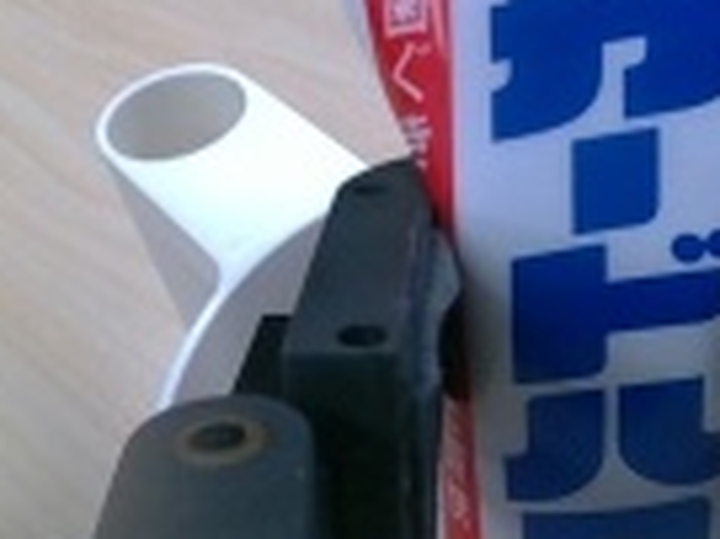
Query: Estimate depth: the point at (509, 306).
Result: 8.9cm
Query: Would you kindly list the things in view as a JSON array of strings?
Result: ["white object with a hollow, tube-shaped part", "item with printed lettering", "black gripper parts", "light wood-look surface"]
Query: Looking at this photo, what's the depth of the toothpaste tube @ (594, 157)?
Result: 8.4cm
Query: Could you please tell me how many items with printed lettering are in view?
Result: One.
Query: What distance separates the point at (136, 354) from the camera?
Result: 26.9cm
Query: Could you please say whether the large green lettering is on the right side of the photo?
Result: It's on the right, but it's blue.
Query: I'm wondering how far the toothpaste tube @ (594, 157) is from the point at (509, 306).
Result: 1.4cm
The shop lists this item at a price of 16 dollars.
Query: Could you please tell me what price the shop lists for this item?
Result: The shop lists it at 16 dollars.
